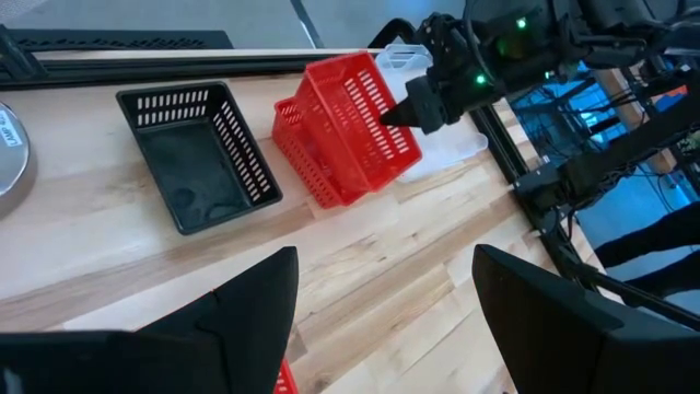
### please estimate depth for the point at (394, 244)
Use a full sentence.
The distance from the camera to the point at (394, 244) comes out to 52.4 cm.

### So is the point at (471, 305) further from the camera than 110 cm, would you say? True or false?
false

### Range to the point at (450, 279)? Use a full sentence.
The point at (450, 279) appears at a camera distance of 55.9 cm.

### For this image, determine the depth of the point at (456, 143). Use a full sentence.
The point at (456, 143) sits 70.6 cm from the camera.

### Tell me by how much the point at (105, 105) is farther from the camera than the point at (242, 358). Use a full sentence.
Relative to the point at (242, 358), the point at (105, 105) is further back by 31.1 cm.

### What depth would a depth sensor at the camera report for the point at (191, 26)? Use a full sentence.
The point at (191, 26) has a depth from the camera of 153.6 cm.

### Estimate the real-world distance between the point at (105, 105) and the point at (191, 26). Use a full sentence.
The direct distance between the point at (105, 105) and the point at (191, 26) works out to 140.3 cm.

